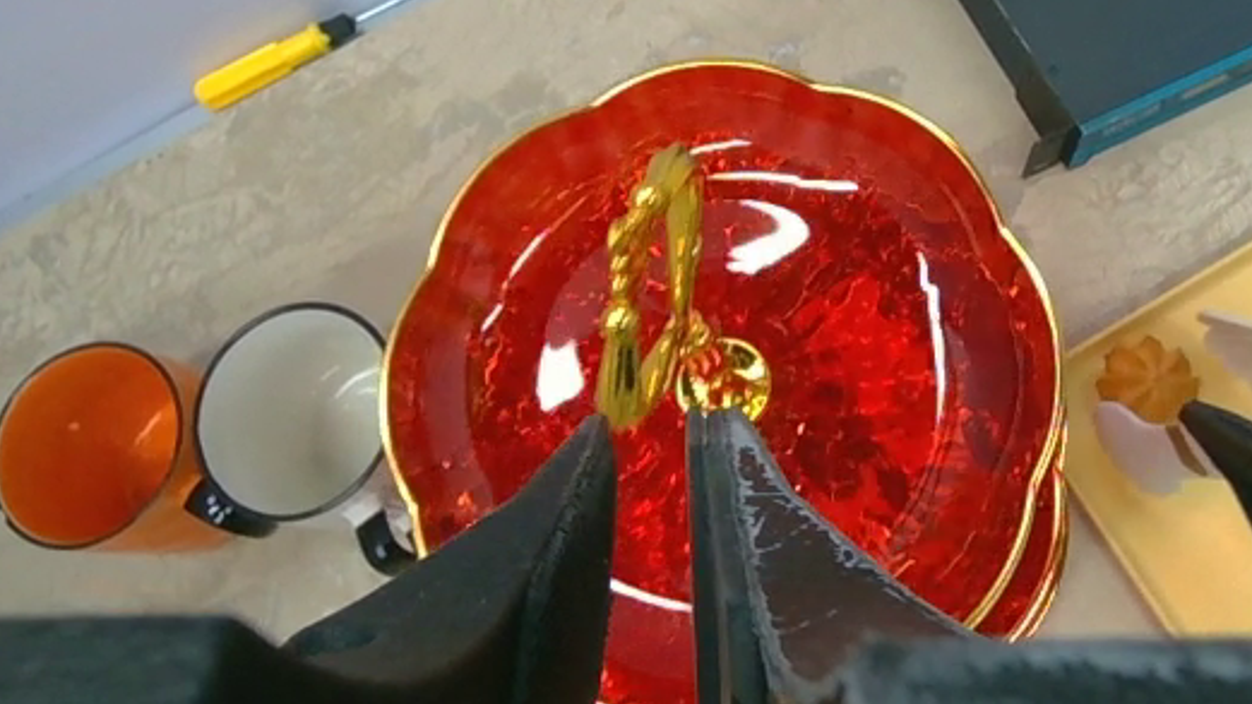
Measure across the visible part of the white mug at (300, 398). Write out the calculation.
Real size ~ 9.4 cm
Opposite edges: (300, 303), (300, 522)
Apparent size = 522 - 303 = 219 px
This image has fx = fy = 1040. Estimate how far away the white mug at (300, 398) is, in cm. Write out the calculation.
Distance = focal length * real size / apparent size = 1040 * 9.4 / 219 = 44.6 cm
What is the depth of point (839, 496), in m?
0.241
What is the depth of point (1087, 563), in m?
0.442
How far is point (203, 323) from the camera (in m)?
0.538
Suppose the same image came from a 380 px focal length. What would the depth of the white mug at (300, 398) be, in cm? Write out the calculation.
Distance = focal length * real size / apparent size = 380 * 9.4 / 219 = 16.3 cm
